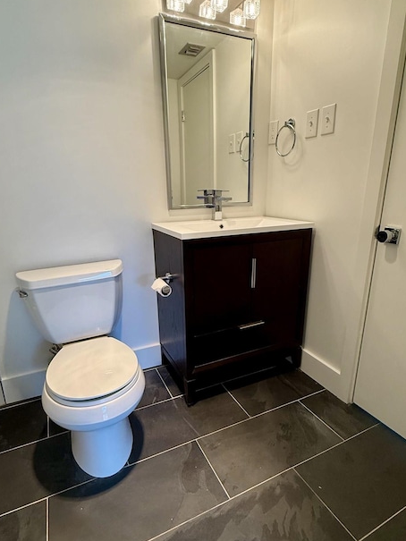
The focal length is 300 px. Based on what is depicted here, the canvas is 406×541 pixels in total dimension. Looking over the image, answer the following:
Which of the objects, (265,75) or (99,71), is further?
(265,75)

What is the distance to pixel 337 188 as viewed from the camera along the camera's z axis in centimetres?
147

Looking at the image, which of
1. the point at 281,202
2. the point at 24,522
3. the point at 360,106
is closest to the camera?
the point at 24,522

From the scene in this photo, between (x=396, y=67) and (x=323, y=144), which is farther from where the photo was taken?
(x=323, y=144)

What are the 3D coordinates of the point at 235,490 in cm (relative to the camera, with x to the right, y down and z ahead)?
(12, 83, 111)

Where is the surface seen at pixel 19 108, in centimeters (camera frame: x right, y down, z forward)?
(-81, -71, 137)

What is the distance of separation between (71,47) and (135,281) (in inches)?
44.6

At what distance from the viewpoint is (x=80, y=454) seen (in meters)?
1.20

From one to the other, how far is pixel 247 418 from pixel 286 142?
1.50 m

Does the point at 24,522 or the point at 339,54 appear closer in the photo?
the point at 24,522

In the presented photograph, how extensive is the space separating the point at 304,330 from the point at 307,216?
66 cm

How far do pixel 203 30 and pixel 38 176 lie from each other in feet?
3.69

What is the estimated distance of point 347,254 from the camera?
1460mm

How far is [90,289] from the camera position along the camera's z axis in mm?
1430

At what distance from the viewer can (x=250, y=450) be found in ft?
4.23

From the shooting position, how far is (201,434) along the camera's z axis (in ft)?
4.52

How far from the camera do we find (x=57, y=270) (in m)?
1.46

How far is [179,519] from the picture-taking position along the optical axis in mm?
1018

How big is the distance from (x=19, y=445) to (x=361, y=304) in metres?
1.69

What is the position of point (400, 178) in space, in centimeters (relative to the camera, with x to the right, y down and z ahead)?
(78, -36, 122)

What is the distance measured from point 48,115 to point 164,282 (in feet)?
3.04

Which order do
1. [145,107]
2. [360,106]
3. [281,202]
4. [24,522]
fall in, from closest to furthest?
[24,522] → [360,106] → [145,107] → [281,202]

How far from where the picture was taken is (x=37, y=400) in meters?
1.63
